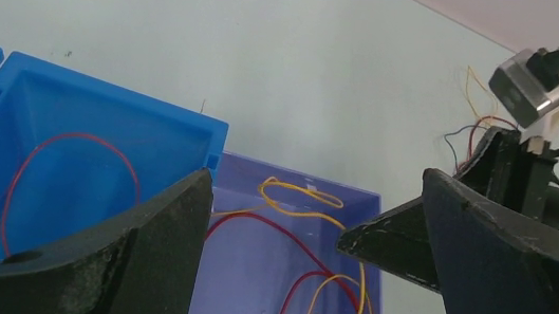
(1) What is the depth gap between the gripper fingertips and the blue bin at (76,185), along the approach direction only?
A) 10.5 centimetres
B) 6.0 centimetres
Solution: A
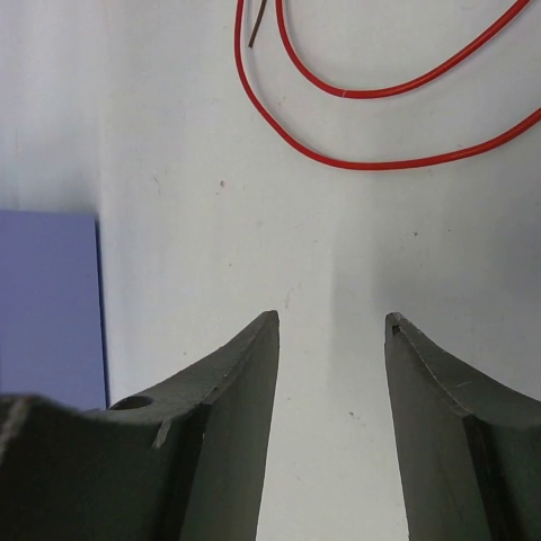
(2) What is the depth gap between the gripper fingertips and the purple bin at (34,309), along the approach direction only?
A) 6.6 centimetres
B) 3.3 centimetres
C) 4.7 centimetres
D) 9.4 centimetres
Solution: D
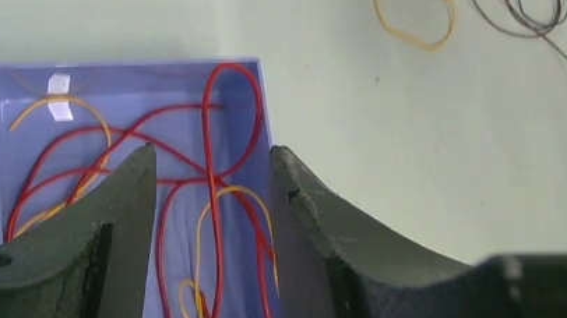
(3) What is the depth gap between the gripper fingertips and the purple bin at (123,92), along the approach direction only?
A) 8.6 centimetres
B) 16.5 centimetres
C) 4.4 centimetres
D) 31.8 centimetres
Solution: B
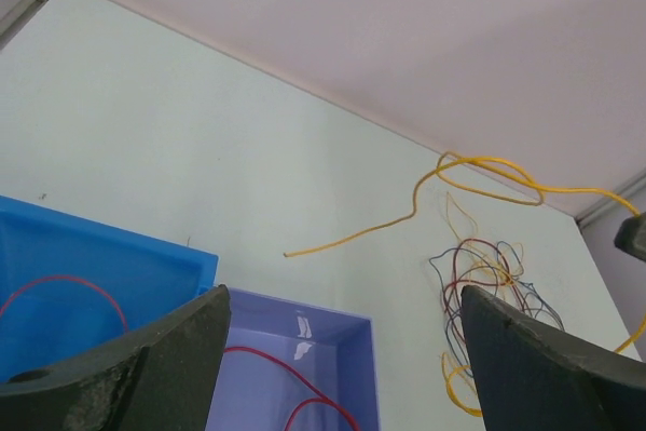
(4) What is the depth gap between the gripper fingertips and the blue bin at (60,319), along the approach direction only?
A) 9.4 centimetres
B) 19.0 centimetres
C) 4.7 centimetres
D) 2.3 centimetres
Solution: A
